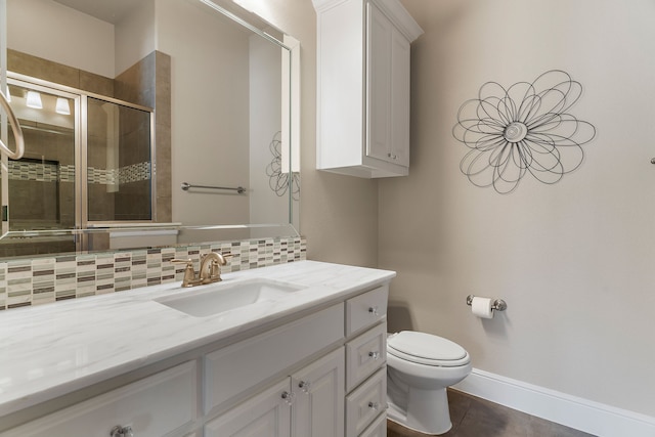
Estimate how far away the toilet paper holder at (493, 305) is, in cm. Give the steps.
Opposite edges: (466, 300), (507, 306)
Real span ≈ 24.6 cm
Span in pixels = sqrt((507 - 466)^2 + (306 - 300)^2) = 41 px
Focal length ≈ 320 px
Distance = focal length * real span / span in pixels = 320 * 24.6 / 41 = 192.0 cm
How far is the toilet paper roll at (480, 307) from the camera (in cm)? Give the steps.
Opposite edges: (470, 306), (492, 306)
Real span ≈ 12.8 cm
Span in pixels = 492 - 470 = 22 px
Distance = focal length * real span / span in pixels = 320 * 12.8 / 22 = 186.2 cm
